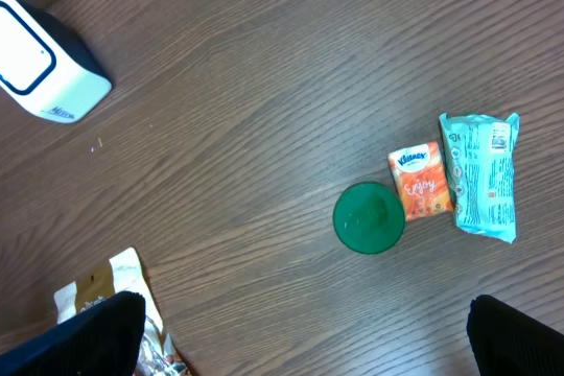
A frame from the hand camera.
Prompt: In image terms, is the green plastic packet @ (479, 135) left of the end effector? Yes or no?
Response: No.

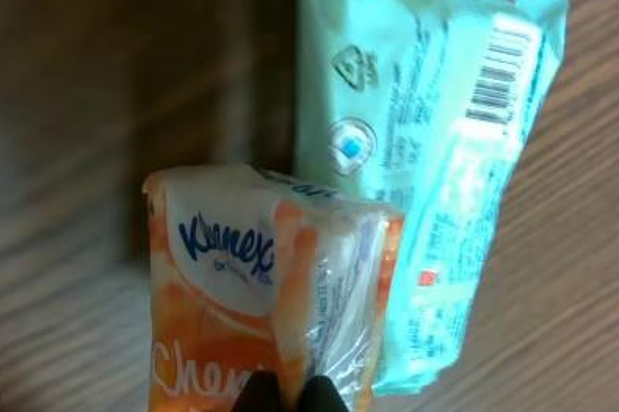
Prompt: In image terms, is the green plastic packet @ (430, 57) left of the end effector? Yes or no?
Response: No.

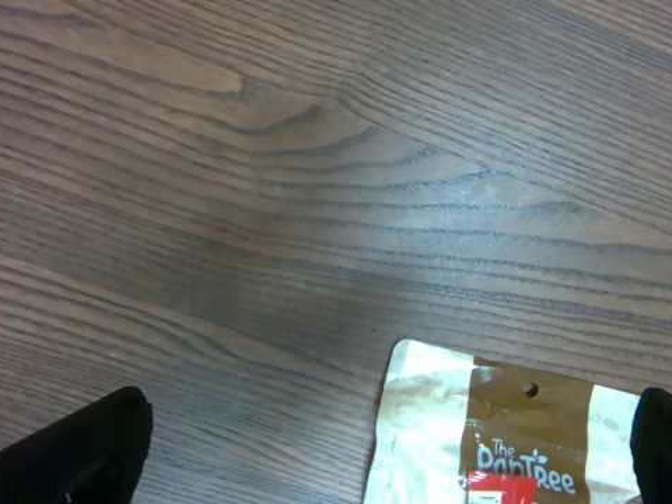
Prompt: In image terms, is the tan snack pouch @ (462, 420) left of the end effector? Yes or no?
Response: No.

